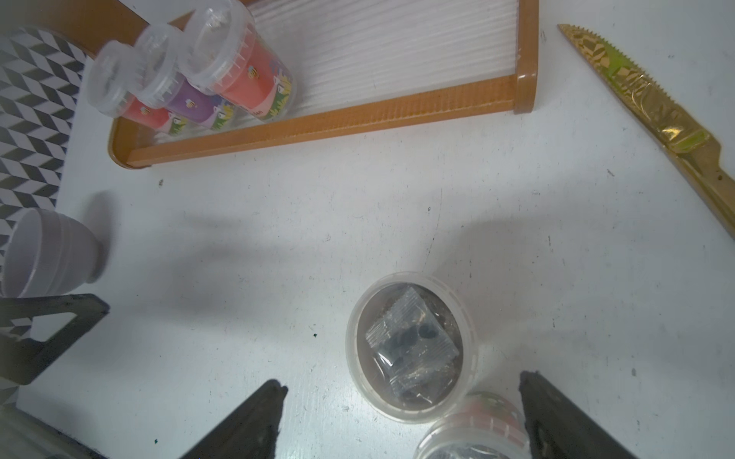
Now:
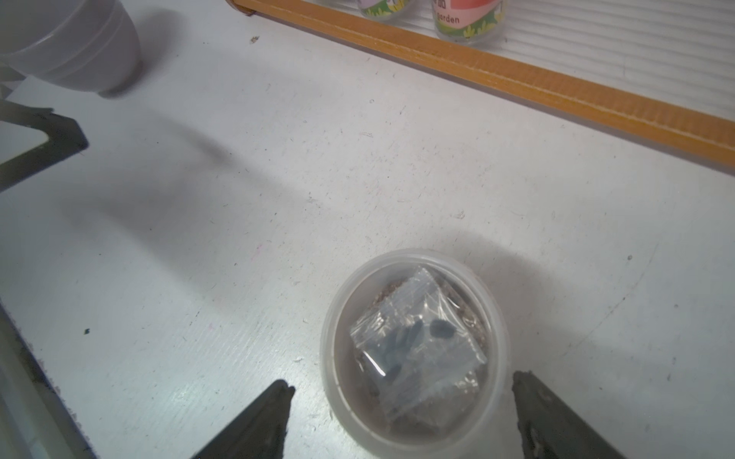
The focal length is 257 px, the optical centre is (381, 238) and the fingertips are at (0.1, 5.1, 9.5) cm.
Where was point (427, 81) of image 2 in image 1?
[274, 153]
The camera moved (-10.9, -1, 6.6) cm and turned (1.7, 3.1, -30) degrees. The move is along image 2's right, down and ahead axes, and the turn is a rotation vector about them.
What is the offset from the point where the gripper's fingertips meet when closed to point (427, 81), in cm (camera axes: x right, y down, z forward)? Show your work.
In image 1: (274, 153)
Lens distortion: small
Corrected for the turn = (274, 153) rotated by (-1.7, -3.1, 30) degrees = (315, 114)
Shift in x = 315 - 427 = -112 px
Pixels from centre = 315 - 381 = -66 px
Depth = (focal length * move right - pixels from centre * move ahead) / shift = (257 * (-10.9) - (-66) * 6.6) / (-112) = (-2801.3 - (-435.6)) / (-112) = -2365.7 / (-112) = 21.1 cm
Right of the camera ≈ 3.7 cm
Down from the camera ≈ -12.1 cm
Offset = (right, down, depth) - fingertips = (3.7, -12.1, 21.1) - (0.1, 5.1, 9.5) = (3.6, -17.2, 11.6) cm
Between the fingers? no
